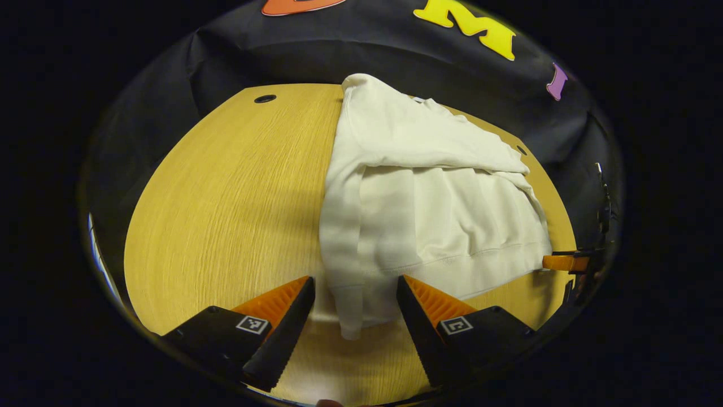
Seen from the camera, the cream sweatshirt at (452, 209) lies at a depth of 178 mm.
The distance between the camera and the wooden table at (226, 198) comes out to 157 mm.
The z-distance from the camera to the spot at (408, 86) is 394 mm.
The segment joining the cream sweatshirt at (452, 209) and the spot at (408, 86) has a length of 452 mm.
